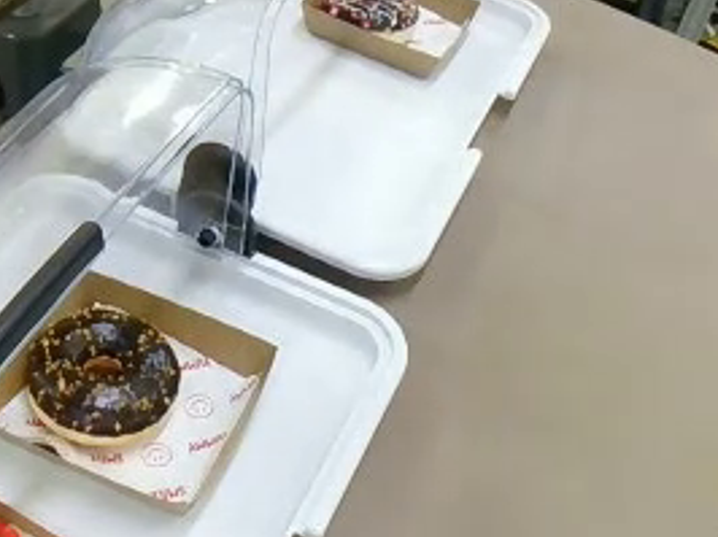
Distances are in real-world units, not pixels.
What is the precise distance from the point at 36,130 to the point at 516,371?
36.4 cm

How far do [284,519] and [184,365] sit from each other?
0.402 ft

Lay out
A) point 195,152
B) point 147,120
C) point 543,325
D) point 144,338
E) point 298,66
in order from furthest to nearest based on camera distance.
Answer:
point 298,66 > point 543,325 > point 195,152 > point 144,338 > point 147,120

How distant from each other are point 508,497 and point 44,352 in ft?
0.991

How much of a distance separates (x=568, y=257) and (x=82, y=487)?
42.2 cm

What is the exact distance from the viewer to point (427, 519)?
0.584 metres

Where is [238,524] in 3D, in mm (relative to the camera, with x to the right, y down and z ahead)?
(-69, 147, 547)

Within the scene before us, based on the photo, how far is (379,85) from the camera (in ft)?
2.841

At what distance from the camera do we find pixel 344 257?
684 mm

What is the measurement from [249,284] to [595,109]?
0.438m

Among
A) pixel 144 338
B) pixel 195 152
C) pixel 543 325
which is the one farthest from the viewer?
pixel 543 325

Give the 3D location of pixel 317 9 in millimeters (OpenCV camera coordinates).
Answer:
(-37, -238, 877)

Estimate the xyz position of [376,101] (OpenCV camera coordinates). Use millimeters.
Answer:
(16, -146, 845)

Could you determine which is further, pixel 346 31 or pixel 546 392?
pixel 346 31

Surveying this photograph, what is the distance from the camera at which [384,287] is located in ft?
2.324

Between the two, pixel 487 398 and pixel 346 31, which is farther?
pixel 346 31

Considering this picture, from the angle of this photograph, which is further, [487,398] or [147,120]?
[487,398]

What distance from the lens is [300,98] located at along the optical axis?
827 mm

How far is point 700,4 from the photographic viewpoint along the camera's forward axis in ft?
7.686

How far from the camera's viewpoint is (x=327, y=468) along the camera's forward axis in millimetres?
565

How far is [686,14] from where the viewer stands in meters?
2.366

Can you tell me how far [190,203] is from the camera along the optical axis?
64.8cm

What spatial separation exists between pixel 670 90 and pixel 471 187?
1.052ft
